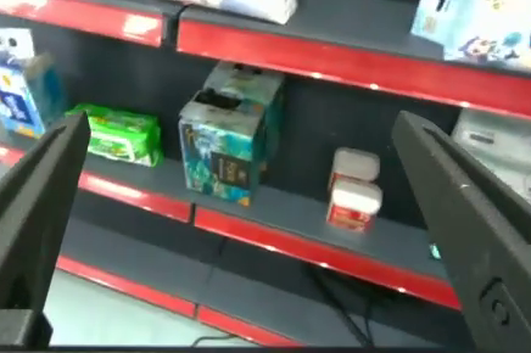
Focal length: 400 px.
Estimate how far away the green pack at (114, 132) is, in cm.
81.7
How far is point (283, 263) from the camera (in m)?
1.025
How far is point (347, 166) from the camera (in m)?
0.742
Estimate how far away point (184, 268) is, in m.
1.008
